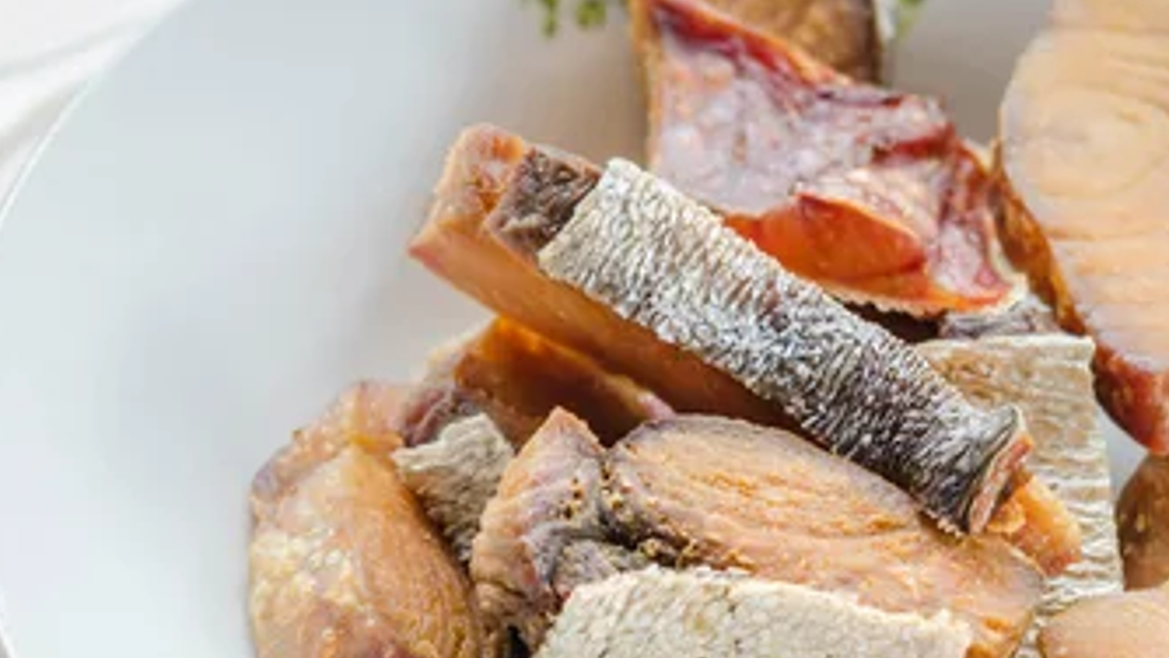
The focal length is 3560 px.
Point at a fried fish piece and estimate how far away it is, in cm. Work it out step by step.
Location: (708, 320)
Opposite edges: (442, 180), (1016, 474)
Size in pixels = √((1016 - 442)² + (474 - 180)²) = 645 px
True size ≈ 8.0 cm
Distance = focal length × true size / size in pixels = 3560 × 8.0 / 645 = 44.2 cm
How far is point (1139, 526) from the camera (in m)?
0.464
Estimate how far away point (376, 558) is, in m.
0.437
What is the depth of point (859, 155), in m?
0.498
